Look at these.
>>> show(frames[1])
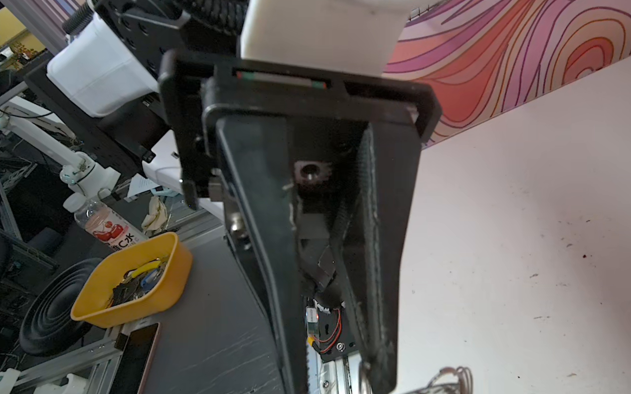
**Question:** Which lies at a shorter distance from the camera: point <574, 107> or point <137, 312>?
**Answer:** point <574, 107>

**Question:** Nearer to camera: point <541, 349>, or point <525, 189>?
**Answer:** point <541, 349>

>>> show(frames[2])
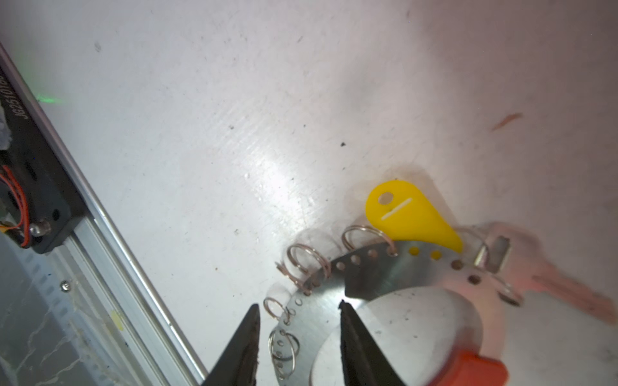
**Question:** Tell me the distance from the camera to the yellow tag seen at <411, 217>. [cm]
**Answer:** 8.8

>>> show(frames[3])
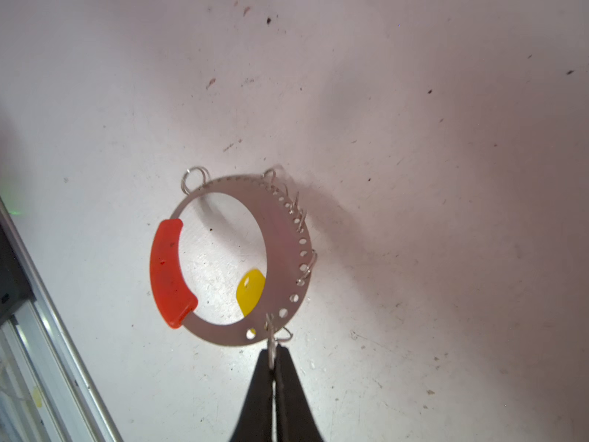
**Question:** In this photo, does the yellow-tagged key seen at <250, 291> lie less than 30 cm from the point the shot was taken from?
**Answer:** yes

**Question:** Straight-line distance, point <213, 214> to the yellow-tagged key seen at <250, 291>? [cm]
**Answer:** 6.6

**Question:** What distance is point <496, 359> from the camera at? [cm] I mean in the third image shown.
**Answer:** 17.0

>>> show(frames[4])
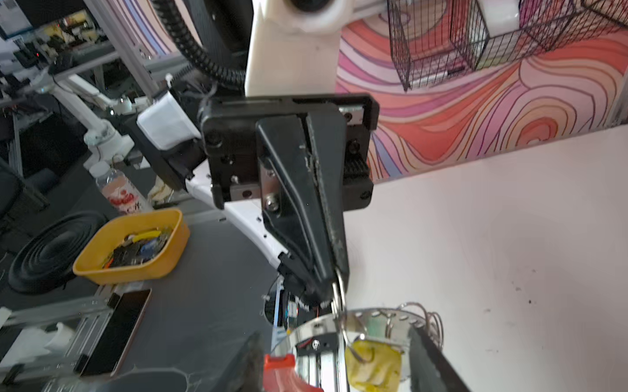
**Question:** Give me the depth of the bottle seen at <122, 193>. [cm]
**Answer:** 79.8

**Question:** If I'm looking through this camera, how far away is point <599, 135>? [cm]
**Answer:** 63.8

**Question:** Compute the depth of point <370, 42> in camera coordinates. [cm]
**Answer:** 56.9

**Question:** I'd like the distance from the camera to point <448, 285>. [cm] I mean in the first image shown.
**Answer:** 46.0

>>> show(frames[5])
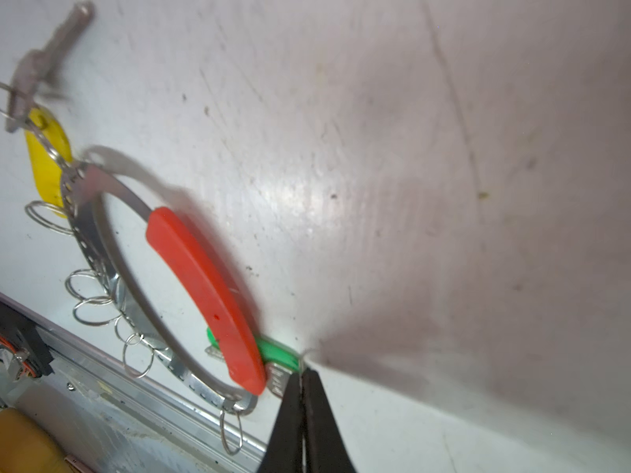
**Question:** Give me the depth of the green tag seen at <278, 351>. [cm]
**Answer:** 10.8

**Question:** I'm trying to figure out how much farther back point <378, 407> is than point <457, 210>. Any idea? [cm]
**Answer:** 4.0

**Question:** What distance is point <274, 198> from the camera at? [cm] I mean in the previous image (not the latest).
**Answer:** 16.8

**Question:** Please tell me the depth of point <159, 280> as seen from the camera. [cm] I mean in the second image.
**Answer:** 15.5

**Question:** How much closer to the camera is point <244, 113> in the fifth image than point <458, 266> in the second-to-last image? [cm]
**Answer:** 46.4

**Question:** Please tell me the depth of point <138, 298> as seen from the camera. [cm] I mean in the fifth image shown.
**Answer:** 13.0

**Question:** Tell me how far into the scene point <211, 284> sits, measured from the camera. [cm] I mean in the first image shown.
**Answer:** 70.6

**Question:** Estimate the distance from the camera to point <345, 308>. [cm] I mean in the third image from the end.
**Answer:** 18.1

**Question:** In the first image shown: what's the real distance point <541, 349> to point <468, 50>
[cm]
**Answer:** 51.3

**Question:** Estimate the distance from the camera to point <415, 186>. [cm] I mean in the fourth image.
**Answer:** 69.3

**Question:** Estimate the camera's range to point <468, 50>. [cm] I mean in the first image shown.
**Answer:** 63.2

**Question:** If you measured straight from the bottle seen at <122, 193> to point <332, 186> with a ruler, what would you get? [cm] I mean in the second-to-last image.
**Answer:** 83.7

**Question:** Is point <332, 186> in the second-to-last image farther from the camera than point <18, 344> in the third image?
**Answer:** no

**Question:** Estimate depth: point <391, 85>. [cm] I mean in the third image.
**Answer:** 18.9

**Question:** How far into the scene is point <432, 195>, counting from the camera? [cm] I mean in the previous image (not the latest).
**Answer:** 65.9

